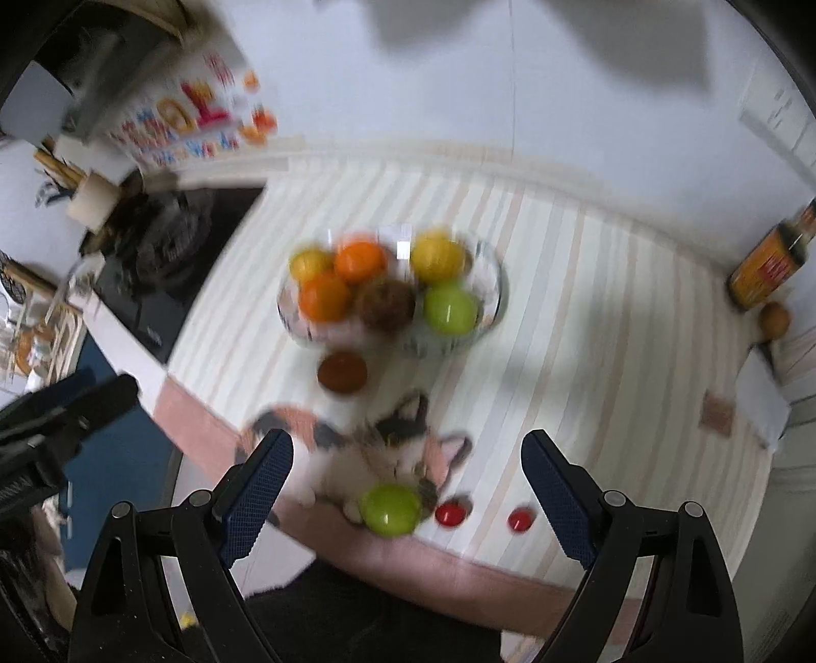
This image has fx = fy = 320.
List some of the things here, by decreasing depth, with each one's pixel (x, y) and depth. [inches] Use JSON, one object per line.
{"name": "black stove", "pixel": [166, 247], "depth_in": 20.4}
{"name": "yellow lemon", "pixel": [308, 263], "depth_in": 14.0}
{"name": "white oval fruit plate", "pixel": [483, 278], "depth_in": 13.8}
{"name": "orange fruit", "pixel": [357, 262], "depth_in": 13.7}
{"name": "orange fruit", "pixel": [325, 297], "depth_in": 13.2}
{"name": "yellow lemon", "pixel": [435, 257], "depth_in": 12.6}
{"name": "brown egg", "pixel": [342, 373], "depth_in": 12.4}
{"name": "brown egg", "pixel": [385, 305], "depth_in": 12.4}
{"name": "green apple", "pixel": [449, 309], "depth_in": 12.0}
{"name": "small red tomato", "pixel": [449, 514], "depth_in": 10.8}
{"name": "small red tomato", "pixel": [521, 519], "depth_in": 10.4}
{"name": "green apple", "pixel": [389, 510], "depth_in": 10.4}

